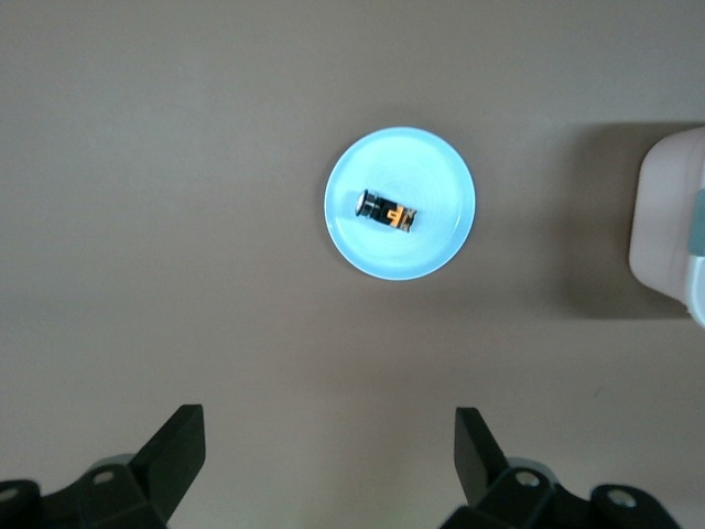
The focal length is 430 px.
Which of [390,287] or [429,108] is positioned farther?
[390,287]

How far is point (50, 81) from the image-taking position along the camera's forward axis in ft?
1.638

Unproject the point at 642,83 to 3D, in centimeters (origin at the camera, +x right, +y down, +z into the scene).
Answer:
(35.5, -23.0, 52.4)

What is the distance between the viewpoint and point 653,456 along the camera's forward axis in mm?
633

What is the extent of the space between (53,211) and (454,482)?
0.661 m

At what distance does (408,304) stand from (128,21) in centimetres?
47.9

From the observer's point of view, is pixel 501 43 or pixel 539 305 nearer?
pixel 501 43

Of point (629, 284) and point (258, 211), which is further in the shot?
point (629, 284)

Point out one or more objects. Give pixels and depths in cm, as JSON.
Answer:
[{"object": "round pale blue plate", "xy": [441, 248], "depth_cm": 54.8}, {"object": "orange switch", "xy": [387, 212], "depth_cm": 50.5}]

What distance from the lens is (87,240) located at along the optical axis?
539 millimetres

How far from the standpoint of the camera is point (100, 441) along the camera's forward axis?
1.958 feet

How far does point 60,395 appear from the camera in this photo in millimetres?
580

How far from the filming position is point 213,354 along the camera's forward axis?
0.576 metres

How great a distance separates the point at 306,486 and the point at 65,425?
34.9cm

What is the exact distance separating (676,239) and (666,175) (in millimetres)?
77

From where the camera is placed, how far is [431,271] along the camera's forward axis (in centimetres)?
54.3

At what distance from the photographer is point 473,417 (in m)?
0.140

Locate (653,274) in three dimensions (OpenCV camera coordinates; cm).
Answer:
(36.1, 0.7, 51.4)
